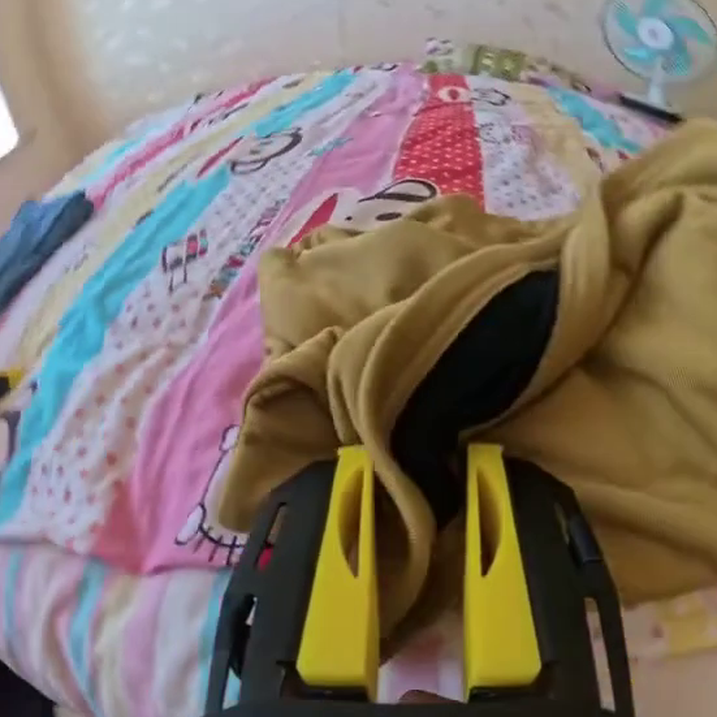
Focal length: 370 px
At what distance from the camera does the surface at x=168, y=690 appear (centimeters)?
10.9 centimeters.
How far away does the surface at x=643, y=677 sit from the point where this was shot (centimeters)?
7.3 centimeters.
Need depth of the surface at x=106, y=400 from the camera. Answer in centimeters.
23.6 centimeters.
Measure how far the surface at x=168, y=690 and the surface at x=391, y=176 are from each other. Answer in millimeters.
471 millimeters.
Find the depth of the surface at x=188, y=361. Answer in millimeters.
250 millimeters.
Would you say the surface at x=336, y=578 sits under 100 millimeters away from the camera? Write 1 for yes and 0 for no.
1
